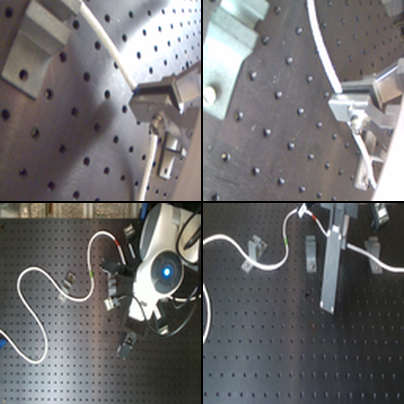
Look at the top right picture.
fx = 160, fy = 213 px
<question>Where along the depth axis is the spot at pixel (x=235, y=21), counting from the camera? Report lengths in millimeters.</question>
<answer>Around 86 millimeters.</answer>
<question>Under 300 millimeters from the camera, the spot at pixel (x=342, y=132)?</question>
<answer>Yes.</answer>
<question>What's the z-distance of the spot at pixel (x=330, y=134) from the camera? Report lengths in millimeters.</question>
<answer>Around 168 millimeters.</answer>
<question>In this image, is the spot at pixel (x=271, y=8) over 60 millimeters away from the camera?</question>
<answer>Yes.</answer>
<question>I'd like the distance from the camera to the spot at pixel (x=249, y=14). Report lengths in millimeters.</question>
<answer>Around 105 millimeters.</answer>
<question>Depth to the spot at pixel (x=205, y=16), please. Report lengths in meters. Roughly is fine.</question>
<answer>Around 0.10 meters.</answer>
